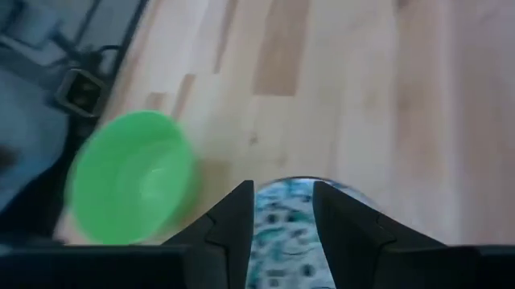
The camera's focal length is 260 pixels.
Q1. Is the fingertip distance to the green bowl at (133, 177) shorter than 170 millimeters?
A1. No.

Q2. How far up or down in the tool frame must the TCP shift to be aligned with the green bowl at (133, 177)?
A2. 70 millimeters down.

